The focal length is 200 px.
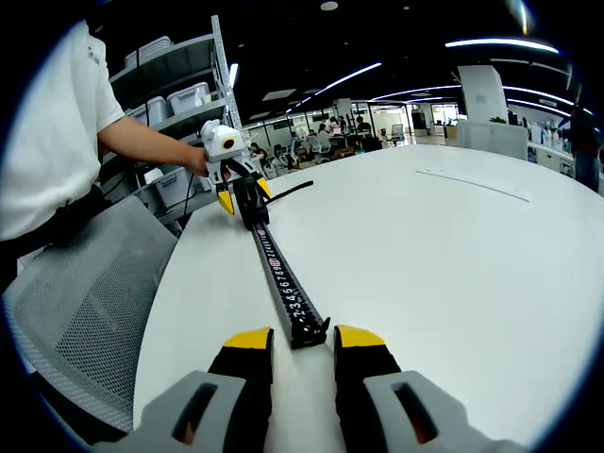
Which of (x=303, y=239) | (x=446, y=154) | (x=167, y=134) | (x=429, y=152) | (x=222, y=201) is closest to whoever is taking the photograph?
(x=303, y=239)

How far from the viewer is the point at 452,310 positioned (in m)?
0.11

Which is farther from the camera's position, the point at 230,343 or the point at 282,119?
the point at 282,119

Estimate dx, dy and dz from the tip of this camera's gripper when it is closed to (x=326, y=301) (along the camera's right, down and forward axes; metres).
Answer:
(0.013, -0.006, 0.030)

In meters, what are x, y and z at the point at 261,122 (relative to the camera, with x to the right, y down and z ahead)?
(-1.363, -3.474, 5.438)

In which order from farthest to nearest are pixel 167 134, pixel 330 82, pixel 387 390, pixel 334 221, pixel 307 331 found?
pixel 330 82 > pixel 167 134 > pixel 334 221 > pixel 307 331 > pixel 387 390

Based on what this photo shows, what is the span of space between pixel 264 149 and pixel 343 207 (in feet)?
19.35

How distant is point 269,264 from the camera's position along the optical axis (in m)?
0.20

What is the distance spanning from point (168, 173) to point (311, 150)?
4618 mm

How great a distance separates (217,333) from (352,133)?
569.1cm

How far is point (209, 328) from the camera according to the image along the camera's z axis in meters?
0.15

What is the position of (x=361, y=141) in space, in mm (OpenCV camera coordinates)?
(1402, -2296, 4447)

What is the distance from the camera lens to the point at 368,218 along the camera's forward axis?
0.27 m

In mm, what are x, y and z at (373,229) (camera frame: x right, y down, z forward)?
(83, -4, 236)

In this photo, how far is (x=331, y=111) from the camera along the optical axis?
17.628 feet

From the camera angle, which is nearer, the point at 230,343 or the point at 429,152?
the point at 230,343

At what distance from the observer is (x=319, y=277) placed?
0.601 feet

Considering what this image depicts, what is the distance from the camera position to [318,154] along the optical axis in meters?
5.18

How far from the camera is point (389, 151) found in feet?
2.58

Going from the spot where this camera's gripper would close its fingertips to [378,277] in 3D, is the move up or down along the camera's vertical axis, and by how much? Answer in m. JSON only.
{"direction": "up", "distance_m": 0.023}

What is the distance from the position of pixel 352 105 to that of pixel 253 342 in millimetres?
6613

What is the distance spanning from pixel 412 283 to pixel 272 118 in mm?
6509

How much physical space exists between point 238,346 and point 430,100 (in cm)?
745.4

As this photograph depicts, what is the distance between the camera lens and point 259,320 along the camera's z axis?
15.1 centimetres

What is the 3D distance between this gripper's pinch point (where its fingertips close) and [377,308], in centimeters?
5.1

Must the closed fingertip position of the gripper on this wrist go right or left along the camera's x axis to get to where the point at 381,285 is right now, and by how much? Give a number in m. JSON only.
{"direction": "right", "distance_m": 0.059}
